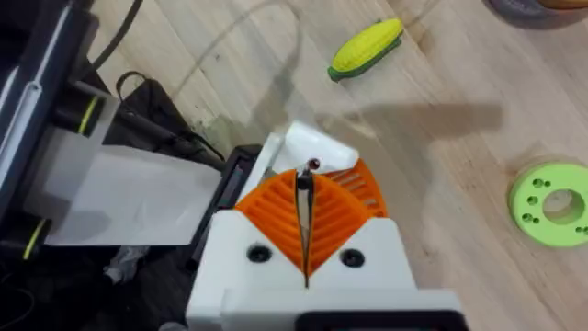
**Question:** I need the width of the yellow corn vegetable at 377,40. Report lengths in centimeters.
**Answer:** 3.5 cm

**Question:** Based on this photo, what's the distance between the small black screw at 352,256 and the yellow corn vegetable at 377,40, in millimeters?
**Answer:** 282 mm

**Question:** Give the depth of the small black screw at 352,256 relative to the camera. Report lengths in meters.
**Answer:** 0.130 m

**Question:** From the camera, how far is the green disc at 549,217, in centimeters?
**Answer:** 35.7 cm

